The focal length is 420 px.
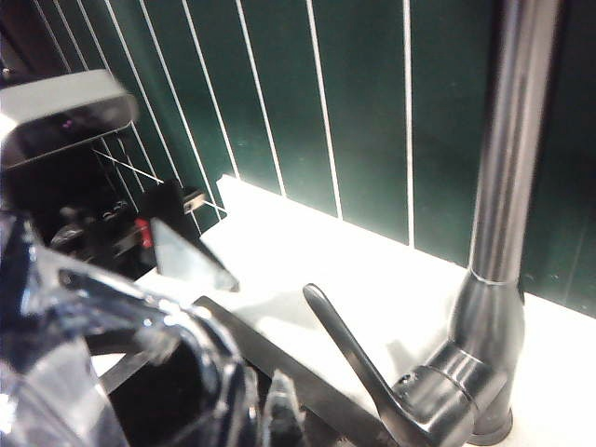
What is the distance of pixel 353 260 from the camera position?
41.0 centimetres

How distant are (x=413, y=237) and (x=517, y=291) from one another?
5.26 inches

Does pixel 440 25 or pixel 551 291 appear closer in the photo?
pixel 440 25

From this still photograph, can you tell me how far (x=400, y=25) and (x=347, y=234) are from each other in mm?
195

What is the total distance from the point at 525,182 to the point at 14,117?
0.713ft

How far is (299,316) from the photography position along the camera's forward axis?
39.9cm

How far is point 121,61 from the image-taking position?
542 mm

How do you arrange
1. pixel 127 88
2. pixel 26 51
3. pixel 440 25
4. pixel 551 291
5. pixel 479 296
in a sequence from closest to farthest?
pixel 479 296, pixel 440 25, pixel 551 291, pixel 127 88, pixel 26 51

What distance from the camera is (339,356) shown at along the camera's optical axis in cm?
35.6

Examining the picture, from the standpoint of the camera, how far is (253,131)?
0.43 meters

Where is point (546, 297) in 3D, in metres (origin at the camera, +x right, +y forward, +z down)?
(0.167, 0.293, 0.052)

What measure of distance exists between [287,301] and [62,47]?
542 mm

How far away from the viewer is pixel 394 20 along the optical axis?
10.51 inches

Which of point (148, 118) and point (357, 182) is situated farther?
point (148, 118)

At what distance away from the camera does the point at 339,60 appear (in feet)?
1.02

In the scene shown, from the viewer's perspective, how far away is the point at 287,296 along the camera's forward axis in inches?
16.63

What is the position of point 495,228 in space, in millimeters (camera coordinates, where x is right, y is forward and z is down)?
(88, 194, 3)

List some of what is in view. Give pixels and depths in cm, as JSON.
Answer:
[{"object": "lever", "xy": [348, 359], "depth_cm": 22.4}]
